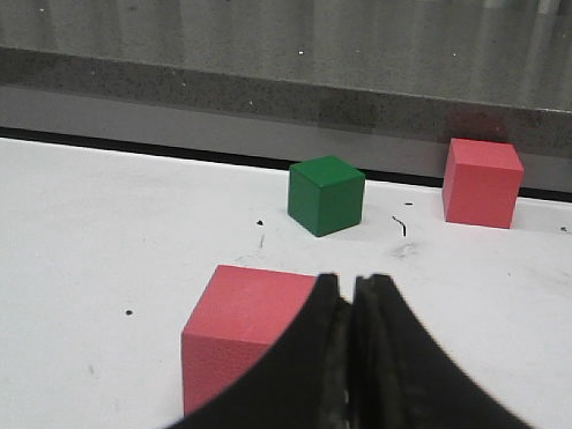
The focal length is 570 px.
Looking at the picture, what's the actual width of the red cube seen at (483, 174)? No need to be exact.
Answer:
69 mm
Give the depth of the red cube seen at (483, 174) relative to the camera. No need to be exact.
Answer:
494 mm
